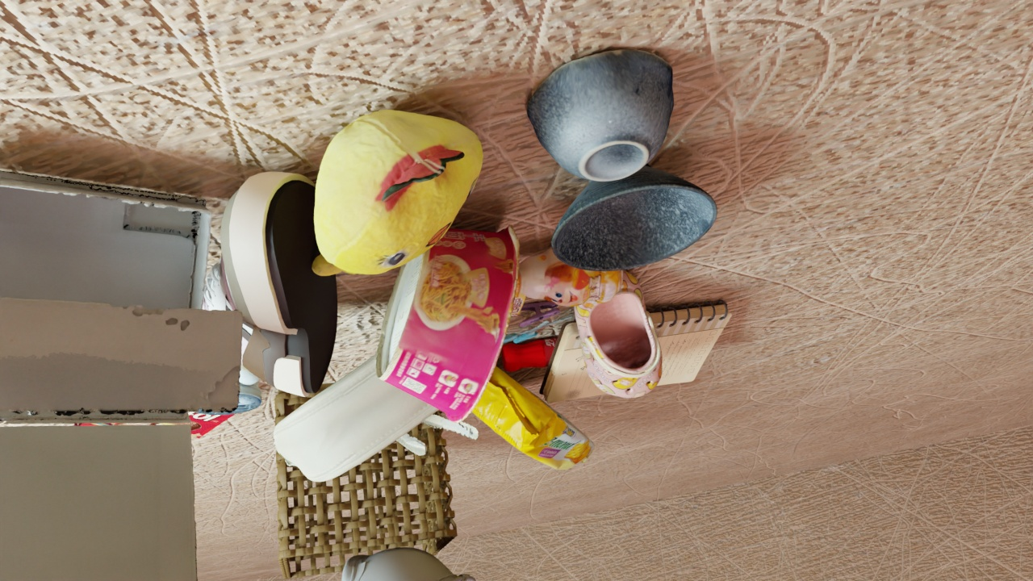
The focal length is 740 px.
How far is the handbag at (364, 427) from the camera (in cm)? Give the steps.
Endpoints: (303, 474), (474, 427)
Physical size ≈ 19.1 cm
Size in the image = sqrt((474 - 303)^2 + (474 - 427)^2) = 177 px
Distance = focal length * physical size / size in the image = 740 * 19.1 / 177 = 79.9 cm
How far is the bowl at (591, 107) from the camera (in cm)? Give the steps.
Endpoints: (526, 109), (672, 109)
Physical size ≈ 10.3 cm
Size in the image = 672 - 526 = 146 px
Distance = focal length * physical size / size in the image = 740 * 10.3 / 146 = 52.2 cm
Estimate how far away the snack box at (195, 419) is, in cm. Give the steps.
Endpoints: (74, 425), (219, 425)
Physical size ≈ 17.9 cm
Size in the image = 219 - 74 = 145 px
Distance = focal length * physical size / size in the image = 740 * 17.9 / 145 = 91.4 cm
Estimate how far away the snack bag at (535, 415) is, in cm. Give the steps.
Endpoints: (486, 384), (585, 459)
Physical size ≈ 16.6 cm
Size in the image = sqrt((585 - 486)^2 + (459 - 384)^2) = 124 px
Distance = focal length * physical size / size in the image = 740 * 16.6 / 124 = 99.1 cm
